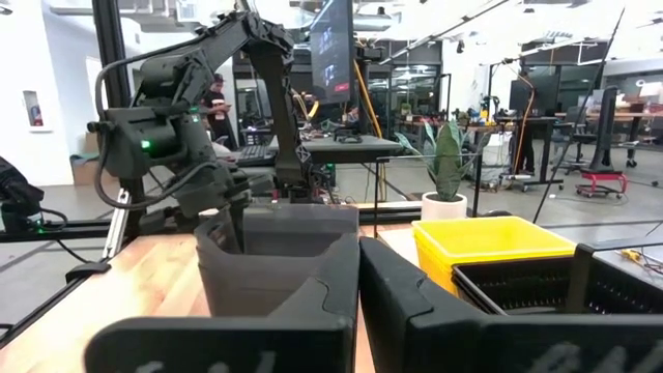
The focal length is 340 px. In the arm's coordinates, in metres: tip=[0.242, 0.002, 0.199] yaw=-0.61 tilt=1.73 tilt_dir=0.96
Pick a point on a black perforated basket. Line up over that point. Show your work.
Black perforated basket: at (548, 285)
Where the gripper would land: below the image
Gap right in the image ≈ 0.224 m
Gap up in the image ≈ 0.229 m
Image right, in the arm's axes = (cos(yaw), sin(yaw)) = (cos(-0.61), sin(-0.61)) = (0.820, -0.573)
Image up, in the arm's axes = (-sin(yaw), cos(yaw)) = (0.573, 0.820)
Move = gap right * image right + gap up * image up = 0.224 * (0.820, -0.573) + 0.229 * (0.573, 0.820) = (0.315, 0.059) m
Goal = tip + move = (0.242, 0.002) + (0.315, 0.059) = (0.557, 0.061) m
Distance to move = sqrt(0.315^2 + 0.059^2) = 0.320 m
Lined up to begin with (within 0.02 m)? 0.320 >= 0.02, so no
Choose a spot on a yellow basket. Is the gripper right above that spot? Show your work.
Yellow basket: at (492, 244)
Where the gripper would land: below the image
Gap right in the image ≈ 0.214 m
Gap up in the image ≈ 0.339 m
Image right, in the arm's axes = (cos(yaw), sin(yaw)) = (cos(-0.61), sin(-0.61)) = (0.820, -0.573)
Image up, in the arm's axes = (-sin(yaw), cos(yaw)) = (0.573, 0.820)
Move = gap right * image right + gap up * image up = 0.214 * (0.820, -0.573) + 0.339 * (0.573, 0.820) = (0.370, 0.155) m
Goal = tip + move = (0.242, 0.002) + (0.370, 0.155) = (0.612, 0.157) m
Distance to move = sqrt(0.370^2 + 0.155^2) = 0.401 m
Lined up (within 0.02 m)? 0.401 >= 0.02, so no
